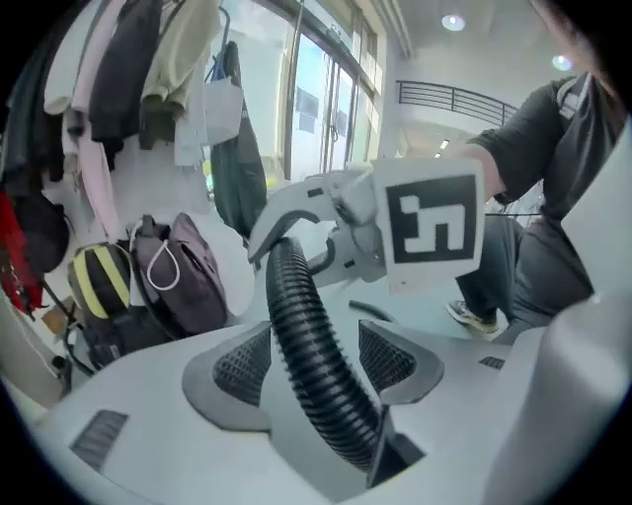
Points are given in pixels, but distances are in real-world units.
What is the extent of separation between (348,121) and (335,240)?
3.094 meters

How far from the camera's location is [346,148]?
2410 millimetres

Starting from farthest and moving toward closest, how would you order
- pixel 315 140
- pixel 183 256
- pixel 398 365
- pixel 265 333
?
1. pixel 315 140
2. pixel 183 256
3. pixel 265 333
4. pixel 398 365

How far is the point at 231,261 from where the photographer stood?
0.544 m

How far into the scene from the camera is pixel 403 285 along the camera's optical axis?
9.6cm

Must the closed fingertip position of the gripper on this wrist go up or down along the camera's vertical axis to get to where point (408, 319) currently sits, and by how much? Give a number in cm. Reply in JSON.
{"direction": "down", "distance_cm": 25.3}

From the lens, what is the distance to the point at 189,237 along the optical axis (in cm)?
38.1

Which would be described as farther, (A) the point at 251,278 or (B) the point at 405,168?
(A) the point at 251,278

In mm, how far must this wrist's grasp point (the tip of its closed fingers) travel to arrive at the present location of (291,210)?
95

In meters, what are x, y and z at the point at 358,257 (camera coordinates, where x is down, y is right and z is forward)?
(0.007, 0.039, 0.132)

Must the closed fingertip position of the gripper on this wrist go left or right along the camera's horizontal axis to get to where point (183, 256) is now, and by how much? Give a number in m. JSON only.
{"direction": "left", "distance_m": 0.360}

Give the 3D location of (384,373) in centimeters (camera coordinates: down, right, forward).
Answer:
(7.7, 4.3, 7.2)

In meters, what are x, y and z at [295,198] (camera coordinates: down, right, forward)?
(-0.045, -0.017, 0.124)

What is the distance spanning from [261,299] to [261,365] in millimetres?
613

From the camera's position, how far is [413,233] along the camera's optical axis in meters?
0.082

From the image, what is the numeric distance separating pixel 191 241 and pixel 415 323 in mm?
899

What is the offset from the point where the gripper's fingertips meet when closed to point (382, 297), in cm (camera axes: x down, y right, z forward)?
(17.6, 31.7, 56.4)

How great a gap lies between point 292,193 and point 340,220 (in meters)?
0.047

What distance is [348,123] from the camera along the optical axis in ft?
7.116

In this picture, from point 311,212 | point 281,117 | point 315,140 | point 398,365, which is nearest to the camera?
point 398,365

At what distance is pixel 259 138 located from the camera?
1246 millimetres

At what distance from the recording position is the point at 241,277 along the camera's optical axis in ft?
1.850

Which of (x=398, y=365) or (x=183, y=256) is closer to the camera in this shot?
(x=398, y=365)

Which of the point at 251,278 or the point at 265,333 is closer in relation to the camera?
the point at 265,333

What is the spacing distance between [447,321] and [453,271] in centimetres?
78.8

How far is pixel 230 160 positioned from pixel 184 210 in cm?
42.8

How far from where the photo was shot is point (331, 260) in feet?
0.462
